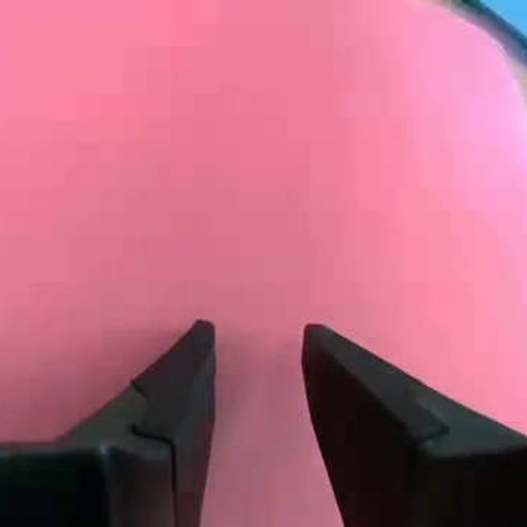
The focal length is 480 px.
**Operator here: in the gripper camera, should I jog up or down to aim at the red sheet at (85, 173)?**
up

**How far do the fingertips need to slide left or right to match up with the red sheet in centimetres?**
left: 4.0 cm

**Along the approach direction, how far must the gripper still advance to reach the red sheet in centimetres?**
0.9 cm

